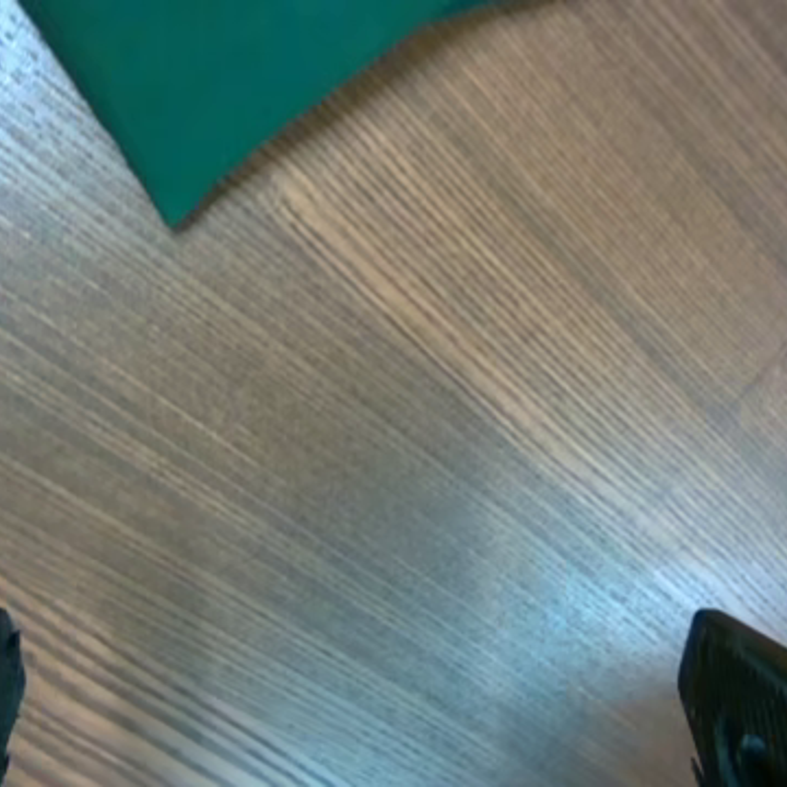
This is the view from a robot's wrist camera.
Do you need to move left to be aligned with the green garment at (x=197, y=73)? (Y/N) Y
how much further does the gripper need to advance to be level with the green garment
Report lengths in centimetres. 10.2 cm
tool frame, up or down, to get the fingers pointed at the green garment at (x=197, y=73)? up
